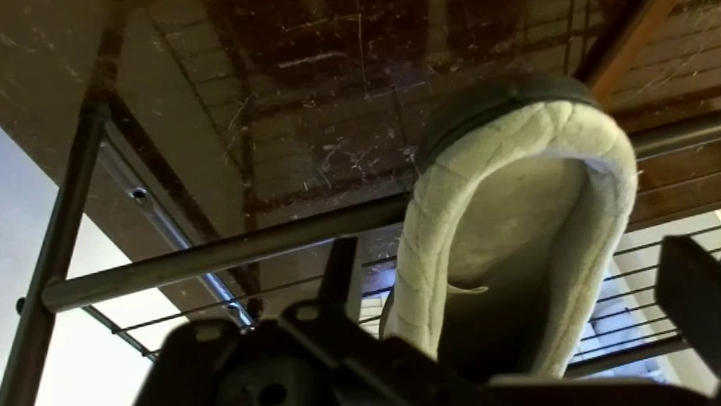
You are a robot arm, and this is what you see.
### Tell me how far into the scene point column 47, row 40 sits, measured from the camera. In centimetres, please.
Approximately 33.3 cm

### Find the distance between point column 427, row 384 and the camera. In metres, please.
Approximately 0.087 m

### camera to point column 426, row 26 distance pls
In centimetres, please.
Approximately 35.4 cm

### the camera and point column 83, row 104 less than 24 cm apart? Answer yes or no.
No

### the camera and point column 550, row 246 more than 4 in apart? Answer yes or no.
Yes

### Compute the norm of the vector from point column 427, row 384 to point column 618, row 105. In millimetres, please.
Approximately 411 mm

